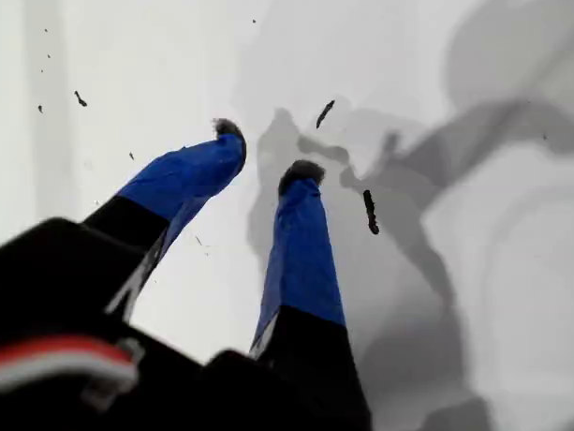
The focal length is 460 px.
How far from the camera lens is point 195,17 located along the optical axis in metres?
0.188

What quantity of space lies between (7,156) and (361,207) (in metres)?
0.204

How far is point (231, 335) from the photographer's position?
0.707 ft

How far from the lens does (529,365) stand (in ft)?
0.532

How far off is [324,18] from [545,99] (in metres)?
0.078

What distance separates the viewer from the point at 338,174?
177 millimetres

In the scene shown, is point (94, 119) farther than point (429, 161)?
Yes

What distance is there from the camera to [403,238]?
0.172 m

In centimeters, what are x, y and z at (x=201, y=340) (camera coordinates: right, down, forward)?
(-4.2, 6.1, 22.4)

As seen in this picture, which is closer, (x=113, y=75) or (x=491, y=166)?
(x=491, y=166)

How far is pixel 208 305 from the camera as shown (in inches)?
8.59

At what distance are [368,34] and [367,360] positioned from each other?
125 millimetres

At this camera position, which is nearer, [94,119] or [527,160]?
[527,160]

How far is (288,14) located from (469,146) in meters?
0.081

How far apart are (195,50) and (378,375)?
0.502 ft

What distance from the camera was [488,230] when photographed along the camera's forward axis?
0.159 m

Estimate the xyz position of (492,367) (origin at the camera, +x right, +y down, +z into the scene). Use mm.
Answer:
(74, 55, 168)

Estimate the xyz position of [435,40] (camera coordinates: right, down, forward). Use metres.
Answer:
(0.049, -0.057, 0.152)

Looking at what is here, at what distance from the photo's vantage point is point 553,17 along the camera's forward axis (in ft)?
0.449

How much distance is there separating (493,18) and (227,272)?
14.2 cm

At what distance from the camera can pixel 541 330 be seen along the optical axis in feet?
0.519
